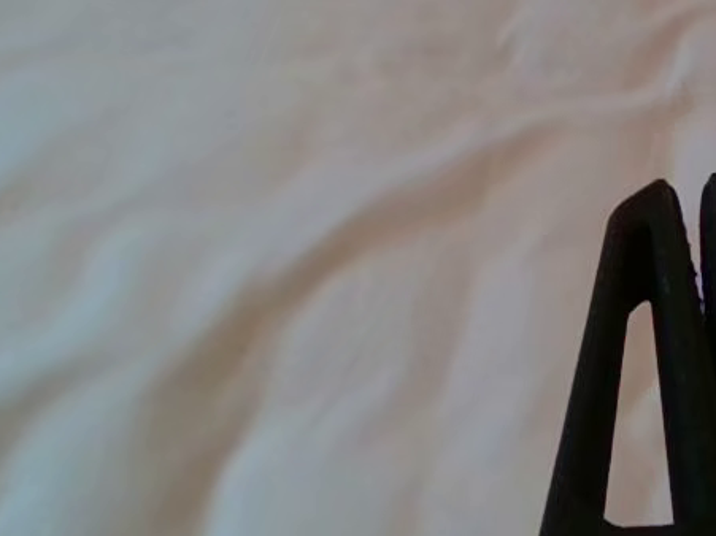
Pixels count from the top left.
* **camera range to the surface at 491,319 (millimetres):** 334
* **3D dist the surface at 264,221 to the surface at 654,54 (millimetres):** 164
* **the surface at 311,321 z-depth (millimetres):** 343
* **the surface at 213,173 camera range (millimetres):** 378
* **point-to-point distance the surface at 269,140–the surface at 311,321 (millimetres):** 77
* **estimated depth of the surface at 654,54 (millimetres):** 392
